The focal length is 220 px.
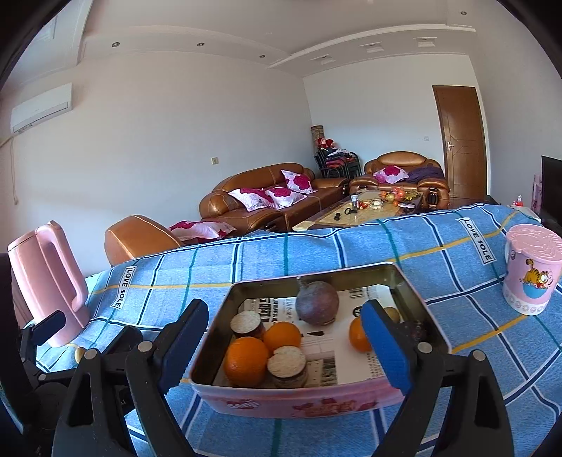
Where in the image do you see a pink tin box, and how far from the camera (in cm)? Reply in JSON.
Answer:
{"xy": [299, 399], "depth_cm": 11.5}

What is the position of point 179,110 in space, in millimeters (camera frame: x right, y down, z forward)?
(-1271, -1603, 2053)

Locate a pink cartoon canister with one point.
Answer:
(532, 269)

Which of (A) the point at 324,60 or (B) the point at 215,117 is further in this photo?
(A) the point at 324,60

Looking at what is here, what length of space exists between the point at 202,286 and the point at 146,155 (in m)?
2.315

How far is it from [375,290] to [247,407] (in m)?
0.199

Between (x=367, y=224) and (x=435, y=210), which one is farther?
(x=435, y=210)

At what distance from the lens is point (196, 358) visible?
15.0 cm

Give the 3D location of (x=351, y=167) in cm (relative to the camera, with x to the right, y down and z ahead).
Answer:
(122.3, -135.0, 360.9)

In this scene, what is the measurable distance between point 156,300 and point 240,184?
243.4cm

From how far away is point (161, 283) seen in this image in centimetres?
32.1

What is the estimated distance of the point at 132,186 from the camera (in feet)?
5.926

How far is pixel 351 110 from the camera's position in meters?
3.521

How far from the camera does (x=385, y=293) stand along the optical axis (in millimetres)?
242

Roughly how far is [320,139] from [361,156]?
0.869 m

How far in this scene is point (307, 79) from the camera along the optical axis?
370.5 centimetres

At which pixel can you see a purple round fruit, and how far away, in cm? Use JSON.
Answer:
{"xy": [317, 302], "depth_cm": 20.9}

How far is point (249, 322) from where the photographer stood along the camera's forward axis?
208 mm

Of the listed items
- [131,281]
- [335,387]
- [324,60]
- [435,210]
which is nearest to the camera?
[335,387]

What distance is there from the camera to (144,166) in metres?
1.880
